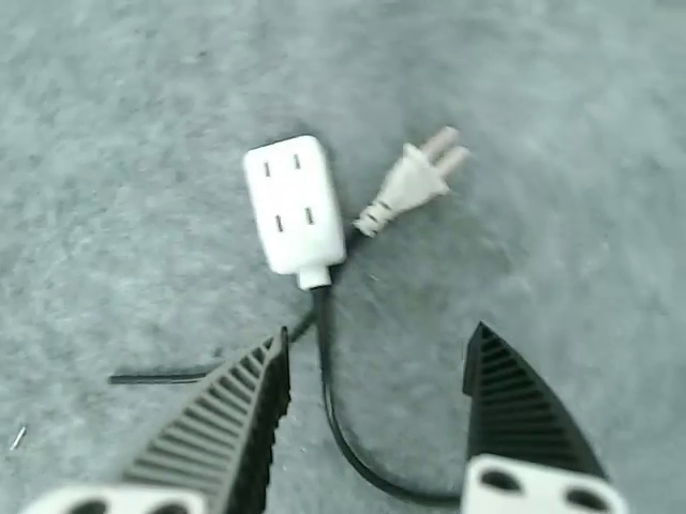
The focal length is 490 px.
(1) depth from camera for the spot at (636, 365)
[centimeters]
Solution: 18 cm
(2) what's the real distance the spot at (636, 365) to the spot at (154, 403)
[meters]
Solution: 0.18 m
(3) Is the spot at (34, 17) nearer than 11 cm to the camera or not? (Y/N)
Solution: N
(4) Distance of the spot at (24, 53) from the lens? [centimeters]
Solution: 17 cm
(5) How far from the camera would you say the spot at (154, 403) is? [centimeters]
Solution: 17 cm
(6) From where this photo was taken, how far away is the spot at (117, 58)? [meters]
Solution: 0.18 m
